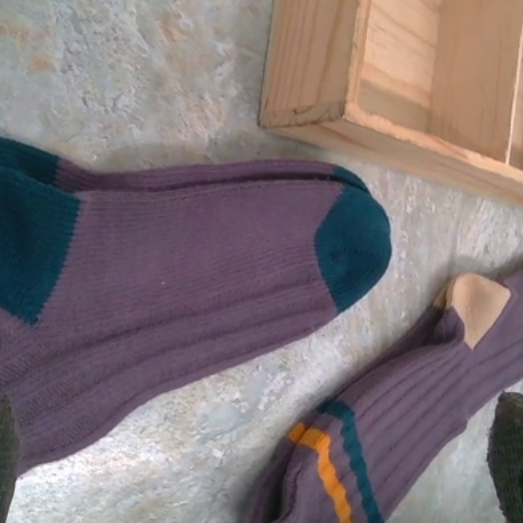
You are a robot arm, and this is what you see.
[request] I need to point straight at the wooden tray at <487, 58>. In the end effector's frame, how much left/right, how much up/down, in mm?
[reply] 117 millimetres to the right / 36 millimetres up
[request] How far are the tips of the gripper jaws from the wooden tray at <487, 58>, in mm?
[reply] roughly 237 millimetres
